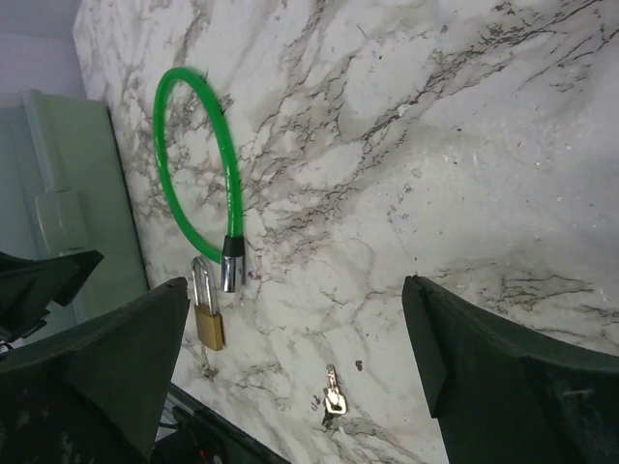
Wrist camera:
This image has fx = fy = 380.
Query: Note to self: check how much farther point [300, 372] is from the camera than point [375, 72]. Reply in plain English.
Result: The depth gap between point [375, 72] and the farther point [300, 372] is 5.0 inches.
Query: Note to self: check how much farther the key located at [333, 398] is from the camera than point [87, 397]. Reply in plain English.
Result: The depth gap between point [87, 397] and the farther key located at [333, 398] is 9.5 inches.
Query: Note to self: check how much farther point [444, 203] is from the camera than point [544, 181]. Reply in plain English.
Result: The depth gap between point [544, 181] and the farther point [444, 203] is 1.6 inches.
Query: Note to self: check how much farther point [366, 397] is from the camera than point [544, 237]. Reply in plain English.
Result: The depth gap between point [544, 237] and the farther point [366, 397] is 4.6 inches.
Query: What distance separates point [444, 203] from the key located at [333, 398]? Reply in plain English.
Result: A straight line from point [444, 203] to the key located at [333, 398] would be 8.0 inches long.
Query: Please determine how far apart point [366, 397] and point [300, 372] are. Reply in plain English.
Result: The segment joining point [366, 397] and point [300, 372] has a length of 3.3 inches.
